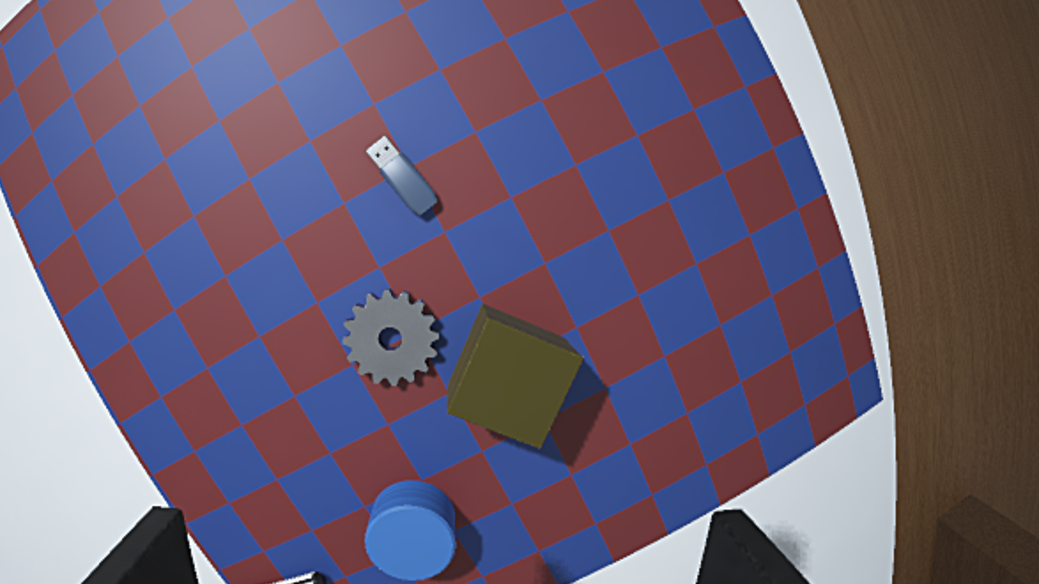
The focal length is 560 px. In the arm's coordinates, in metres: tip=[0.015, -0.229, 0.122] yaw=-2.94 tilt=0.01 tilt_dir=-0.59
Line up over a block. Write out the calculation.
Block: pixel (512, 377)
Where the gripper would land: (449, 345)
Error right in the picture ≈ 0.028 m
Error up in the picture ≈ -0.005 m
Picture right, in the arm's axes = (cos(yaw), sin(yaw)) = (cos(-2.94), sin(-2.94)) = (-0.980, -0.200)
Picture up, in the arm's axes = (-sin(yaw), cos(yaw)) = (0.200, -0.980)
Move = error right · picture right + error up · picture up = 0.028 · (-0.980, -0.200) + (-0.005) · (0.200, -0.980) = (-0.028, -0.001) m
Goal = tip + move = (0.015, -0.229) + (-0.028, -0.001) = (-0.013, -0.230) m
Length of the move = √((-0.028)² + (-0.001)²) = 0.028 m
Lined up before moving (within 0.02 m)? 0.028 ≥ 0.02, so no
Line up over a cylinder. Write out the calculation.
Cylinder: pixel (411, 531)
Where the gripper would land: (449, 345)
Error right in the picture ≈ -0.019 m
Error up in the picture ≈ -0.089 m
Picture right, in the arm's axes = (cos(yaw), sin(yaw)) = (cos(-2.94), sin(-2.94)) = (-0.980, -0.200)
Picture up, in the arm's axes = (-sin(yaw), cos(yaw)) = (0.200, -0.980)
Move = error right · picture right + error up · picture up = -0.019 · (-0.980, -0.200) + (-0.089) · (0.200, -0.980) = (0.001, 0.091) m
Goal = tip + move = (0.015, -0.229) + (0.001, 0.091) = (0.016, -0.138) m
Length of the move = √(0.001² + 0.091²) = 0.091 m
Lined up before moving (within 0.02 m)? 0.091 ≥ 0.02, so no
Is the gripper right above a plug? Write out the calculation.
Plug: pixel (402, 176)
Where the gripper would land: (449, 345)
Error right in the picture ≈ -0.023 m
Error up in the picture ≈ 0.084 m
Picture right, in the arm's axes = (cos(yaw), sin(yaw)) = (cos(-2.94), sin(-2.94)) = (-0.980, -0.200)
Picture up, in the arm's axes = (-sin(yaw), cos(yaw)) = (0.200, -0.980)
Move = error right · picture right + error up · picture up = -0.023 · (-0.980, -0.200) + 0.084 · (0.200, -0.980) = (0.039, -0.078) m
Goal = tip + move = (0.015, -0.229) + (0.039, -0.078) = (0.054, -0.307) m
Length of the move = √(0.039² + (-0.078)²) = 0.087 m
Lined up (within 0.02 m)? 0.087 ≥ 0.02, so no
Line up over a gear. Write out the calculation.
Gear: pixel (383, 354)
Where the gripper would land: (449, 345)
Error right in the picture ≈ -0.033 m
Error up in the picture ≈ -0.002 m
Picture right, in the arm's axes = (cos(yaw), sin(yaw)) = (cos(-2.94), sin(-2.94)) = (-0.980, -0.200)
Picture up, in the arm's axes = (-sin(yaw), cos(yaw)) = (0.200, -0.980)
Move = error right · picture right + error up · picture up = -0.033 · (-0.980, -0.200) + (-0.002) · (0.200, -0.980) = (0.032, 0.009) m
Goal = tip + move = (0.015, -0.229) + (0.032, 0.009) = (0.047, -0.220) m
Length of the move = √(0.032² + 0.009²) = 0.033 m
Lined up before moving (within 0.02 m)? 0.033 ≥ 0.02, so no
